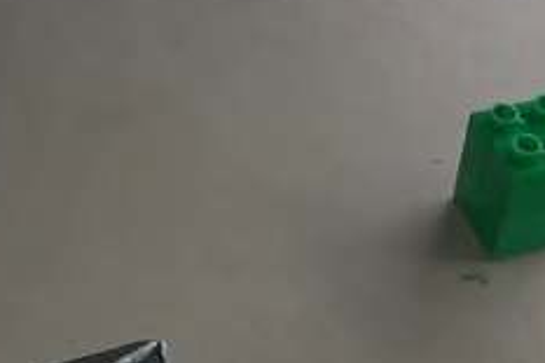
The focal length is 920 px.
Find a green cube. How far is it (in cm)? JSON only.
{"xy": [529, 160], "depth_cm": 26.6}
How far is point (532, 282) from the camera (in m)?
0.283
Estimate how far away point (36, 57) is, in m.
0.330
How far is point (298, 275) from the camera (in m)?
0.276
